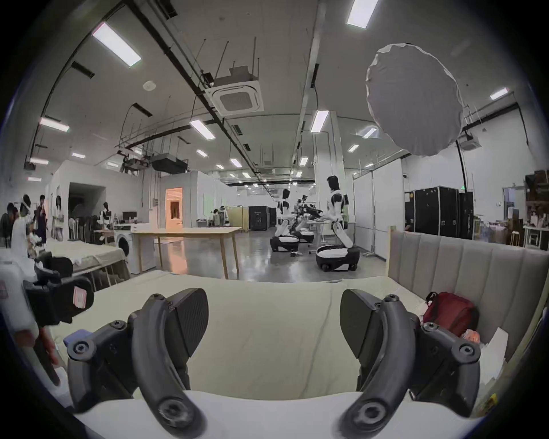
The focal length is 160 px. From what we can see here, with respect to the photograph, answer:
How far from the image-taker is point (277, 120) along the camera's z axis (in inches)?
249.42

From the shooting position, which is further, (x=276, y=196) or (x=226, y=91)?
(x=276, y=196)

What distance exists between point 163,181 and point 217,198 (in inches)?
119.27

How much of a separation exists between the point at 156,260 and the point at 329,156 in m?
6.487

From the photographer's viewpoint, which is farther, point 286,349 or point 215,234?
point 215,234

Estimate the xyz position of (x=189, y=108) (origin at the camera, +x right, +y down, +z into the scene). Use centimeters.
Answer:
(-328.9, -431.0, 475.6)

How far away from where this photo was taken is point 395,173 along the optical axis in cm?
213.4

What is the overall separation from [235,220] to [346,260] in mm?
6639

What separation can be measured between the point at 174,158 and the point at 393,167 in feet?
24.704

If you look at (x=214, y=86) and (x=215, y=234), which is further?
(x=214, y=86)

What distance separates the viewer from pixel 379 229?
2.800m

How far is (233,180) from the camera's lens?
8613mm

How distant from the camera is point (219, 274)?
2572 mm

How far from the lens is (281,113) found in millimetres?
5865

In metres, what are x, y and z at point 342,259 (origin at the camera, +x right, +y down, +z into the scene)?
(1.058, 0.614, 2.328)

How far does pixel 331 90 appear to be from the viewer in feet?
13.764

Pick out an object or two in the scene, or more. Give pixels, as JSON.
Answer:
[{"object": "grey headboard", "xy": [463, 266]}]

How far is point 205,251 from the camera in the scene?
4534mm
